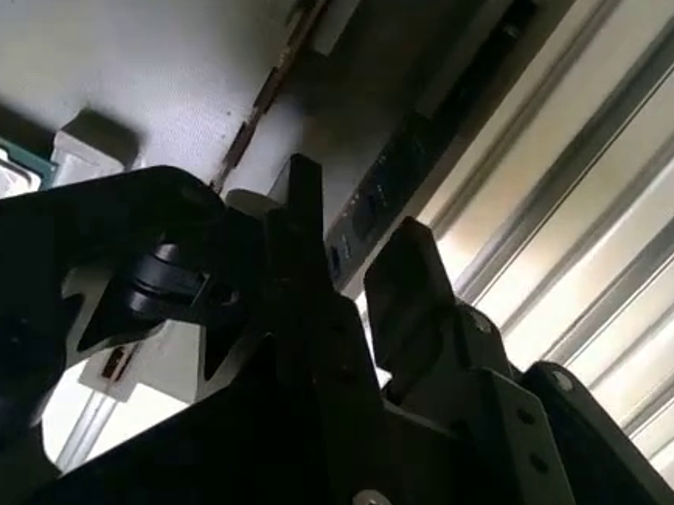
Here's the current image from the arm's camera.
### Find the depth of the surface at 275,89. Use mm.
roughly 144 millimetres

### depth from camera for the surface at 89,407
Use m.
roughly 0.206 metres

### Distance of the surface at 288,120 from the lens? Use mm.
roughly 150 millimetres

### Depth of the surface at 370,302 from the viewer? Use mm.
roughly 142 millimetres

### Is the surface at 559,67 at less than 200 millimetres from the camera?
yes

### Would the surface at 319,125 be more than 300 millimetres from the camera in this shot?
no

